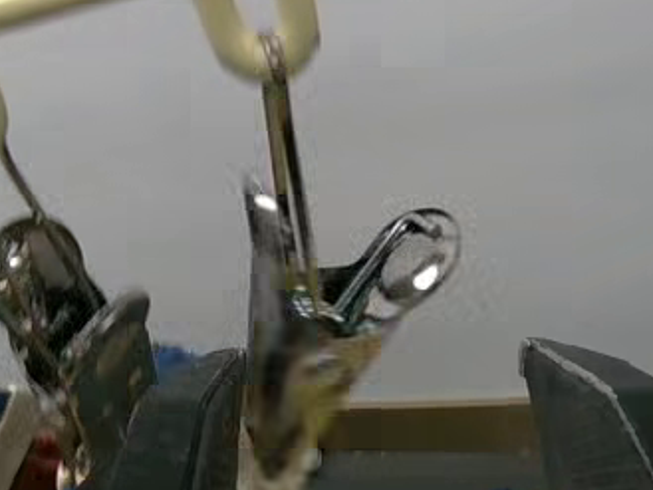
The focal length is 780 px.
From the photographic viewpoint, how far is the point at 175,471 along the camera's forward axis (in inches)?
2.80

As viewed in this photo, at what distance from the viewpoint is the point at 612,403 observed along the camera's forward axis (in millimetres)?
79

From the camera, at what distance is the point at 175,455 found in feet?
0.240

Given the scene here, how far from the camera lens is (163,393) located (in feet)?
0.276
